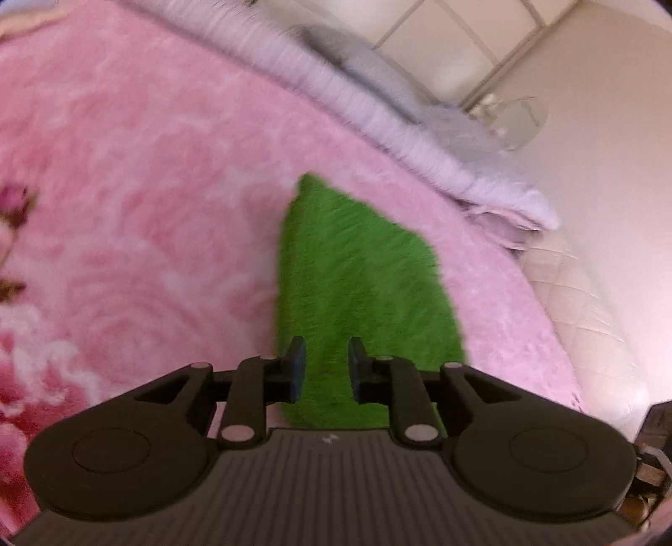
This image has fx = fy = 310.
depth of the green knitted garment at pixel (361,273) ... 274 mm
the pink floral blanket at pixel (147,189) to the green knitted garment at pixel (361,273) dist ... 204 mm
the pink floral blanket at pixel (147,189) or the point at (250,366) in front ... the point at (250,366)
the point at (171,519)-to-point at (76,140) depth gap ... 164 mm
